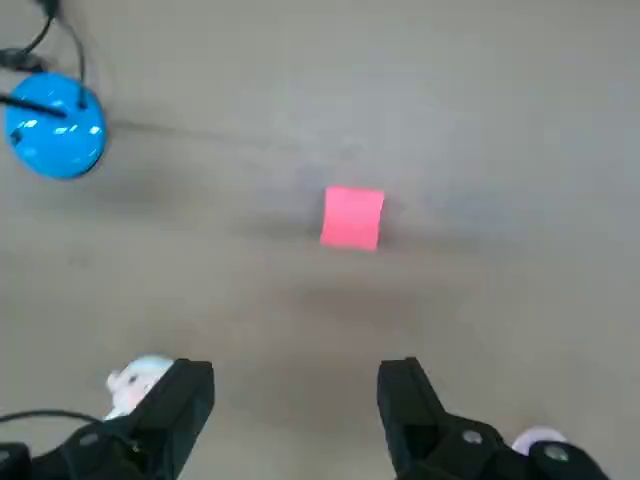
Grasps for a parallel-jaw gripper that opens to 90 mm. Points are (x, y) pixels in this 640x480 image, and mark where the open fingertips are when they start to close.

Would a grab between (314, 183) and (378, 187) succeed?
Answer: No

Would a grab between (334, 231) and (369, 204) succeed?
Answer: No

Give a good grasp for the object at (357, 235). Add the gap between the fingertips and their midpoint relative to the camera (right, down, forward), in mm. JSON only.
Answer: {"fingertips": [[316, 216], [387, 219]], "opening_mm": 79, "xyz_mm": [32, -30, 436]}

